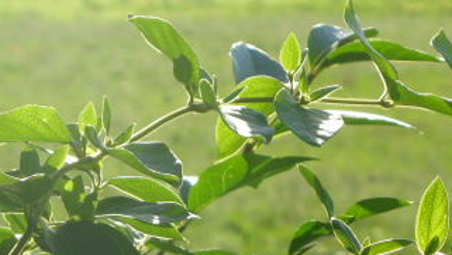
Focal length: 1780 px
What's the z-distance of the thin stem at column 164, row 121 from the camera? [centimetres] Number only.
66

